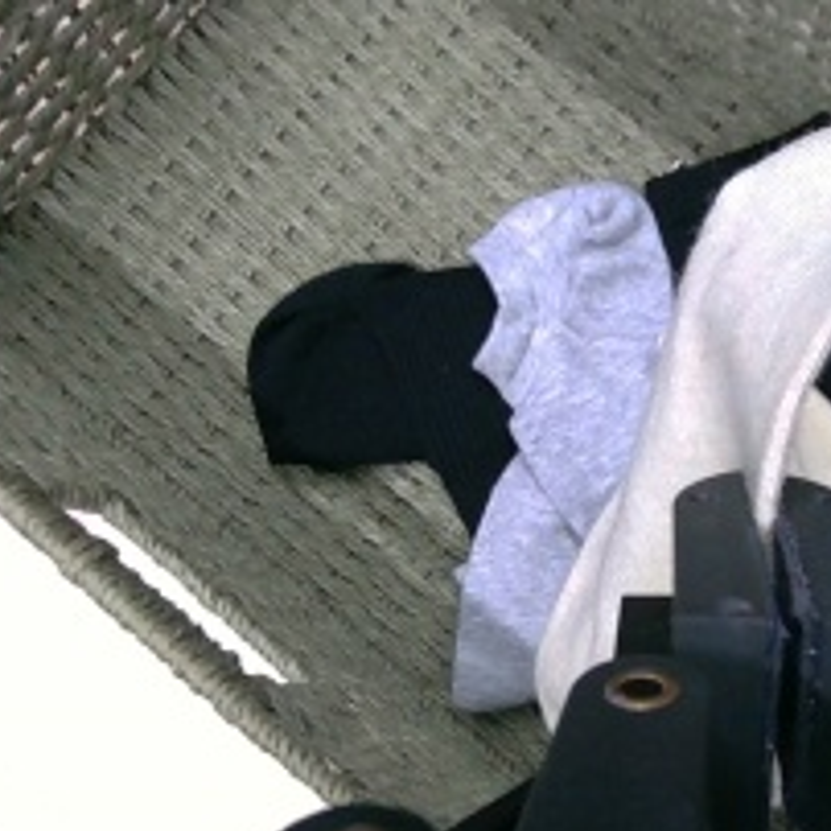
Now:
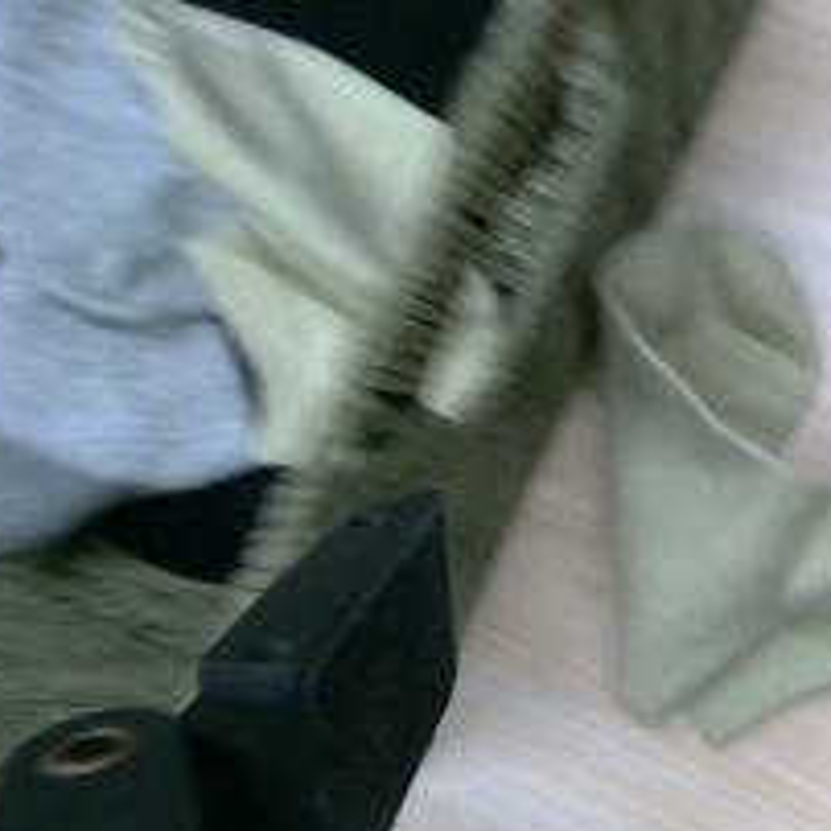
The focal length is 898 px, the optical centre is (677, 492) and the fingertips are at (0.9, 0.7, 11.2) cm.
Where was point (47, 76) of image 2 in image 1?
[590, 340]
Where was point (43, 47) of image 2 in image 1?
[590, 314]
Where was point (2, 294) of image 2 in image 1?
[536, 519]
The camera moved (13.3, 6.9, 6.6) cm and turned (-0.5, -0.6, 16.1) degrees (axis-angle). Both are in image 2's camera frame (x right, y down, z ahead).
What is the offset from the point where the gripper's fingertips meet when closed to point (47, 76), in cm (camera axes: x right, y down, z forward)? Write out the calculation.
Match in image 1: (590, 340)
Lens distortion: small
Without the rotation = (590, 340) rotated by (0.5, 0.6, -16.1) degrees = (559, 361)
Disparity in x = 559 - 47 = 512 px
Pixels from centre = 559 - 677 = -118 px
Depth = (focal length * move right - pixels from centre * move ahead) / disparity = (898 * 13.3 - (-118) * 6.6) / 512 = (11943.4 - (-778.8)) / 512 = 12722.2 / 512 = 24.8 cm
Right of the camera ≈ -17.6 cm
Down from the camera ≈ -11.7 cm
Offset = (right, down, depth) - fingertips = (-17.6, -11.7, 24.8) - (0.9, 0.7, 11.2) = (-18.5, -12.4, 13.6) cm
Between the fingers? no
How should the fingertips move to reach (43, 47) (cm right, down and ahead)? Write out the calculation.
Match in image 1: (590, 314)
Lens distortion: small
Without the rotation = (590, 314) rotated by (0.5, 0.6, -16.1) degrees = (552, 336)
Disparity in x = 552 - 43 = 509 px
Pixels from centre = 552 - 677 = -125 px
Depth = (focal length * move right - pixels from centre * move ahead) / disparity = (898 * 13.3 - (-125) * 6.6) / 509 = (11943.4 - (-825)) / 509 = 12768.4 / 509 = 25.1 cm
Right of the camera ≈ -18.0 cm
Down from the camera ≈ -12.7 cm
Offset = (right, down, depth) - fingertips = (-18.0, -12.7, 25.1) - (0.9, 0.7, 11.2) = (-18.9, -13.4, 13.9) cm
Between the fingers? no
